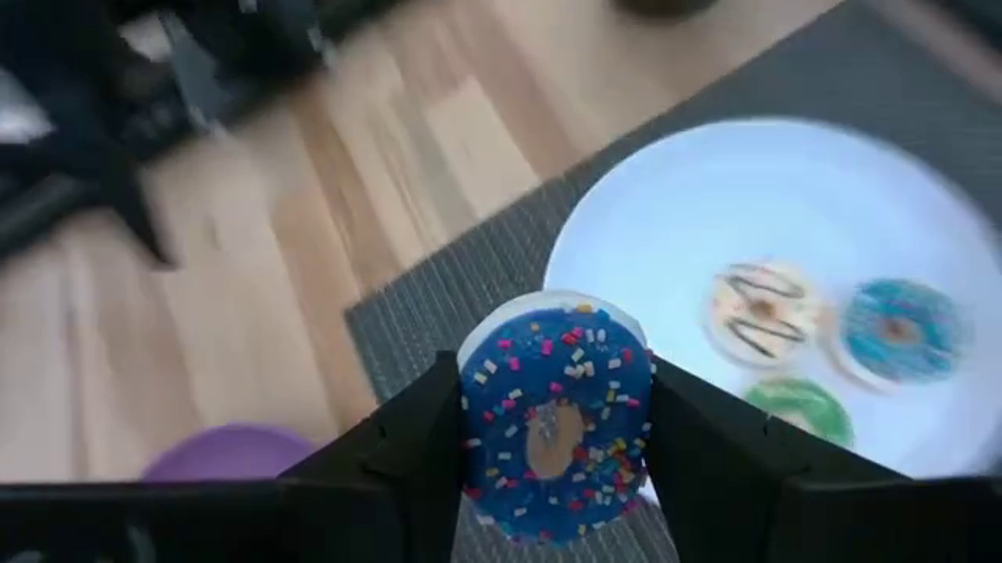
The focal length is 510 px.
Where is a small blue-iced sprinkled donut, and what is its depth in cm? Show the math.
Position in the image: (555, 360)
Endpoints: (465, 417), (645, 417)
Apparent size = 645 − 465 = 180 px
Real size ≈ 3.3 cm
Depth = focal length × real size / apparent size = 510 × 3.3 / 180 = 9.3 cm
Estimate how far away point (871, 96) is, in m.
0.262
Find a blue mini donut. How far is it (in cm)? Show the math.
Position in the image: (902, 335)
Endpoints: (901, 280), (901, 382)
Apparent size = 382 − 280 = 102 px
Real size ≈ 4.3 cm
Depth = focal length × real size / apparent size = 510 × 4.3 / 102 = 21.5 cm
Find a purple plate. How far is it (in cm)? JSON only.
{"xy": [235, 452], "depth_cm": 29.8}
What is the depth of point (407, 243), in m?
0.317
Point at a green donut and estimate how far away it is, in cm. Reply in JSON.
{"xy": [794, 399], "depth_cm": 21.4}
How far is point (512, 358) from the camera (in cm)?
8.8
